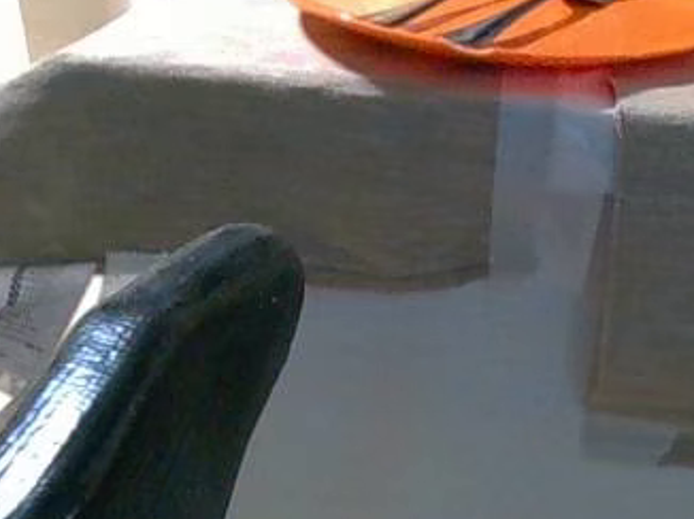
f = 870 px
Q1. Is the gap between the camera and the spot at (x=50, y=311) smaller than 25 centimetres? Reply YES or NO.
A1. NO.

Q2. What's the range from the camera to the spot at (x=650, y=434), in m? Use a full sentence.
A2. From the viewpoint of this photo, the spot at (x=650, y=434) is 0.400 metres away.

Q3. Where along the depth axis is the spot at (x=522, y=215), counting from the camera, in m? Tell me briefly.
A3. The spot at (x=522, y=215) sits 0.339 metres from the camera.

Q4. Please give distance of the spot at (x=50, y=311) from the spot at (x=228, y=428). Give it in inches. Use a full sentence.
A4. The direct distance between the spot at (x=50, y=311) and the spot at (x=228, y=428) works out to 12.8 inches.

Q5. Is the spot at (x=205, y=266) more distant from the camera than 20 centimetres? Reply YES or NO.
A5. NO.

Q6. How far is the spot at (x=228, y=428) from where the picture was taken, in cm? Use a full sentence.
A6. The camera sees the spot at (x=228, y=428) at a depth of 8.8 centimetres.

